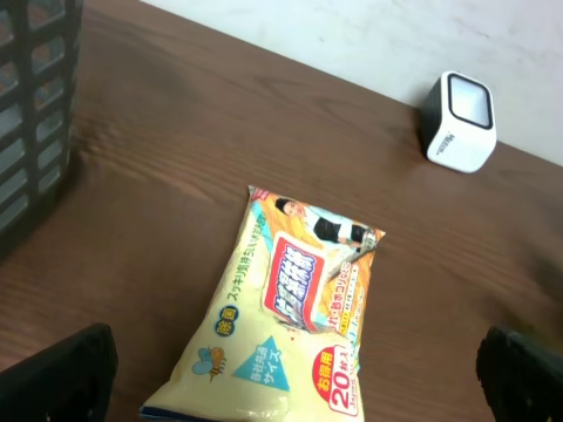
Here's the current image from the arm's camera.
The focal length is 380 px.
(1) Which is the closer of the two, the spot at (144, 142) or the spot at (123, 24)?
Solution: the spot at (144, 142)
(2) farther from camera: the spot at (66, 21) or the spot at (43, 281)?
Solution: the spot at (43, 281)
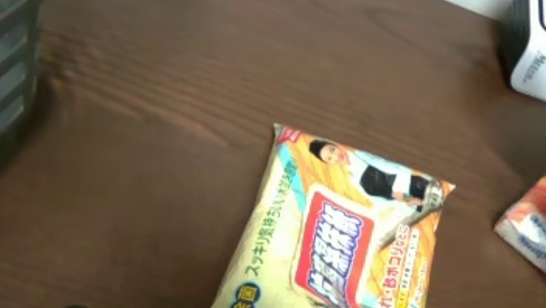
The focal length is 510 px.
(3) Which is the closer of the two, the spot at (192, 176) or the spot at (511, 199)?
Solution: the spot at (192, 176)
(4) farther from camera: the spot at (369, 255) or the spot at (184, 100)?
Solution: the spot at (184, 100)
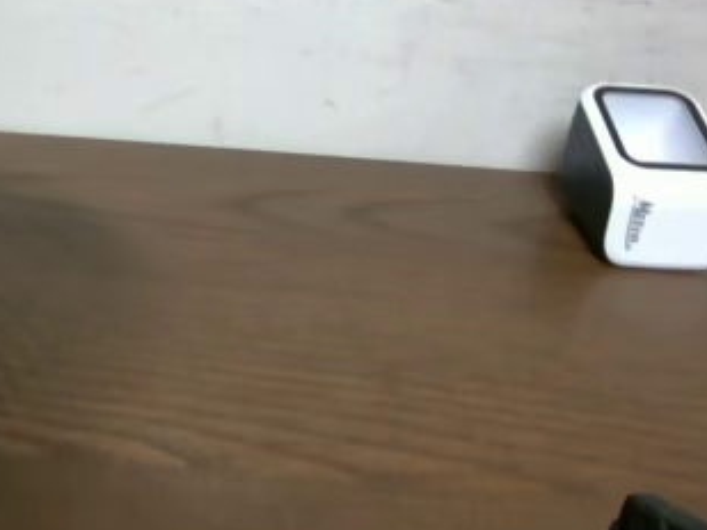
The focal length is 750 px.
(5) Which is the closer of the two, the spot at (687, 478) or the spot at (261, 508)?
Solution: the spot at (261, 508)
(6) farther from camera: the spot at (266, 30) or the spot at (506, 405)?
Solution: the spot at (266, 30)
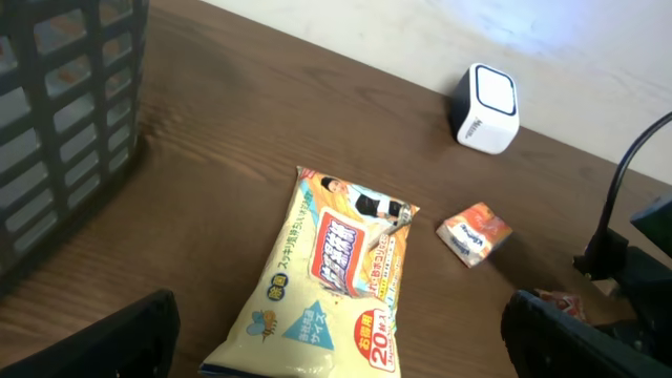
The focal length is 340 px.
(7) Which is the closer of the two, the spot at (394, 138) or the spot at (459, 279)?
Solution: the spot at (459, 279)
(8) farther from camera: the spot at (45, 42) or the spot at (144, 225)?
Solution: the spot at (144, 225)
